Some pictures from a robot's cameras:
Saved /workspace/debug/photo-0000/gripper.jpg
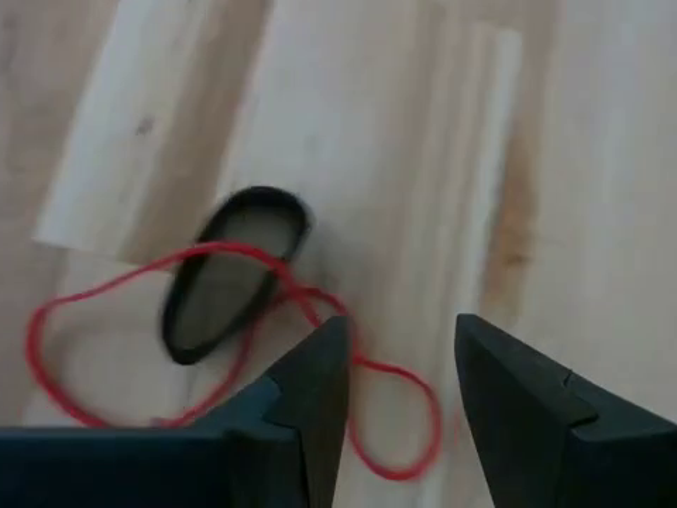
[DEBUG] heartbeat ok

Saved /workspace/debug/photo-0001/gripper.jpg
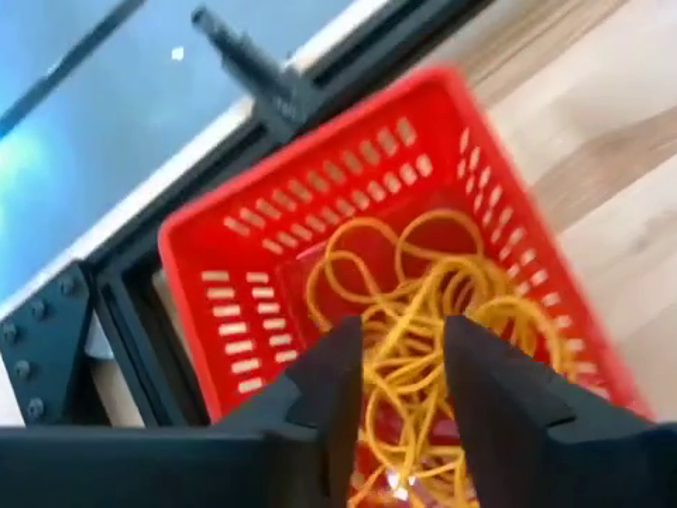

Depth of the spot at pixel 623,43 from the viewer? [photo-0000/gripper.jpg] 17.1 cm
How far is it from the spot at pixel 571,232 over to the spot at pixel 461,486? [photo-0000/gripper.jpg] 9.4 cm
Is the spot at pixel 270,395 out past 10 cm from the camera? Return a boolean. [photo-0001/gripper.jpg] false
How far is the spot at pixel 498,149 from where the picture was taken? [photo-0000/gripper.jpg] 15.7 cm
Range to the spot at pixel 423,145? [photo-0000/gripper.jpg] 15.3 cm
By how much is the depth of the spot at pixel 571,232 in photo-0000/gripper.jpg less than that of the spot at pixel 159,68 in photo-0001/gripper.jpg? 126.9 cm
